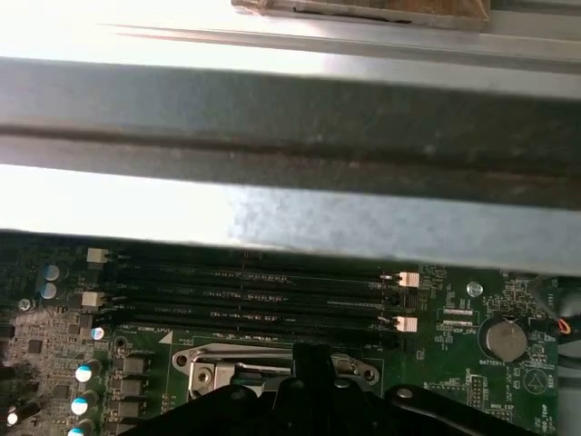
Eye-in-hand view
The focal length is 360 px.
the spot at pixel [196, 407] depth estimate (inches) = 3.8
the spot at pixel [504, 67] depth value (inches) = 8.8
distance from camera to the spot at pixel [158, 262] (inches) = 7.2
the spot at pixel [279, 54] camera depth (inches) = 8.8
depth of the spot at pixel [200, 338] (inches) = 7.1
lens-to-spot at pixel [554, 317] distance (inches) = 6.5
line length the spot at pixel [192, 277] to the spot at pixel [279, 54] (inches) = 5.7
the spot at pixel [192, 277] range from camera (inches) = 7.2
